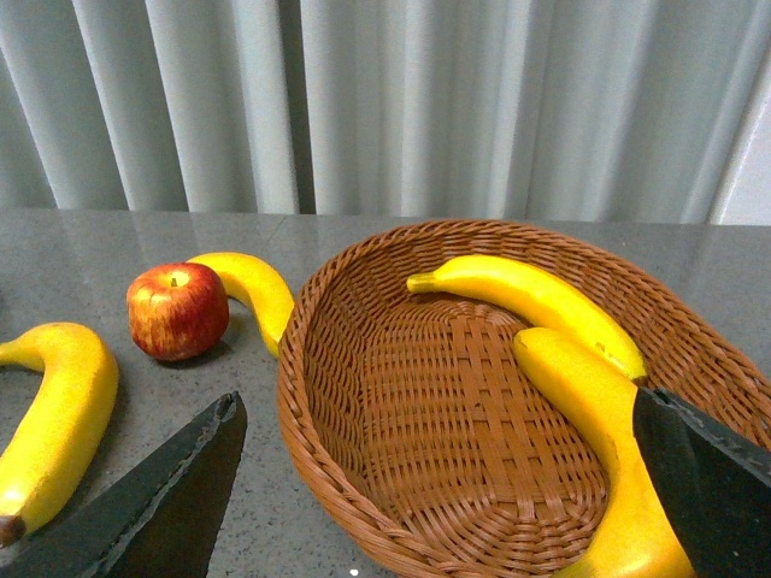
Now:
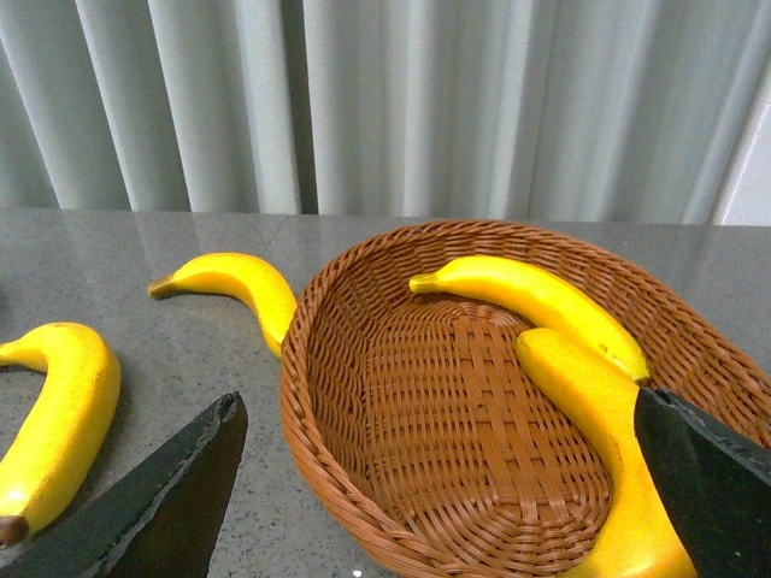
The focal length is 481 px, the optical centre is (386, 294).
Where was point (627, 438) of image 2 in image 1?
[623, 437]
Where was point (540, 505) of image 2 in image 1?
[537, 503]
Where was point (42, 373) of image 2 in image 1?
[39, 373]
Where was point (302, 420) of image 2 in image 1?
[300, 420]
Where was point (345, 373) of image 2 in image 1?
[342, 373]
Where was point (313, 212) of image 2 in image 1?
[311, 212]
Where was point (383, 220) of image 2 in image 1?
[381, 220]
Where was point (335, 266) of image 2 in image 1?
[332, 266]
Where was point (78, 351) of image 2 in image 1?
[76, 351]
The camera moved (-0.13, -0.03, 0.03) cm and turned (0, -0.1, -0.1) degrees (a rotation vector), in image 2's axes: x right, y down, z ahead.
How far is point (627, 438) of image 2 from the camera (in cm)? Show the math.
In image 1: (623, 437)
Lens distortion: small
With the camera's turn undone = (623, 437) rotated by (0, 0.1, 0.1) degrees = (624, 438)
Shift in x = 624 − 627 = -3 px, too small to triangulate
Depth ≈ 23.6 cm
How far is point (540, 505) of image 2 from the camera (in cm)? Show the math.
In image 1: (537, 503)
Lens distortion: small
With the camera's turn undone = (537, 503) rotated by (0, 0.1, 0.1) degrees = (538, 503)
Shift in x = 538 − 540 = -2 px, too small to triangulate
Depth ≈ 24.6 cm
